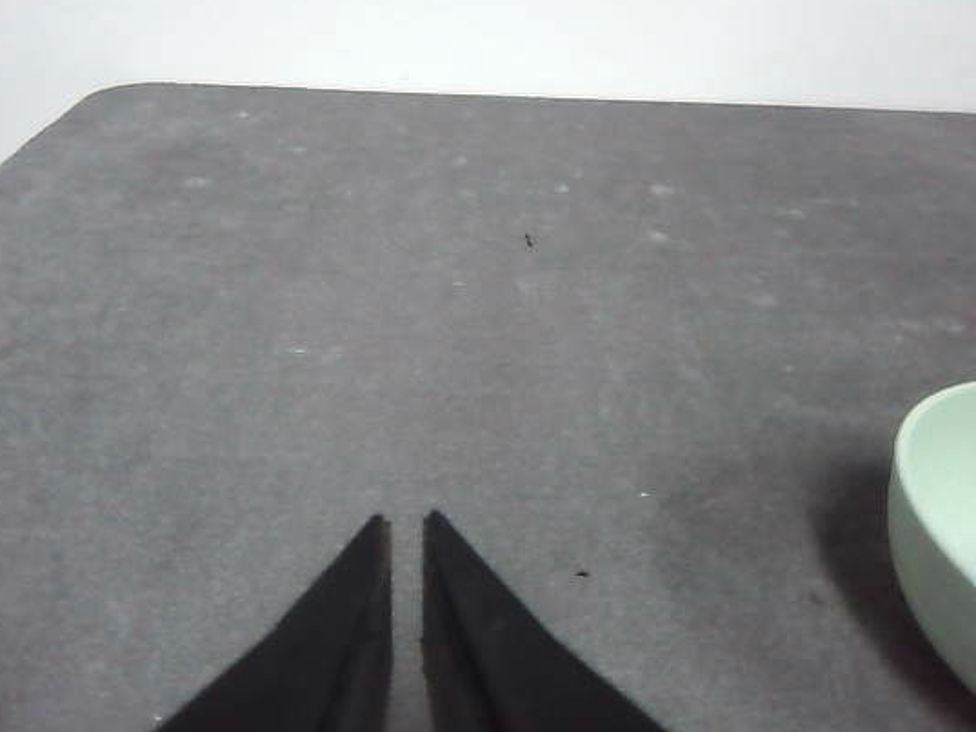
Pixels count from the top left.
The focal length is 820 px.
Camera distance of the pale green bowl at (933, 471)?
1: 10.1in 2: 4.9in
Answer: 1
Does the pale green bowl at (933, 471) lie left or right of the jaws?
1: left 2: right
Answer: 2
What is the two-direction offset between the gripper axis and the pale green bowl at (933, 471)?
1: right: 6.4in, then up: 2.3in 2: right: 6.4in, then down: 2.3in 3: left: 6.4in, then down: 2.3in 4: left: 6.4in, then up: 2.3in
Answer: 2
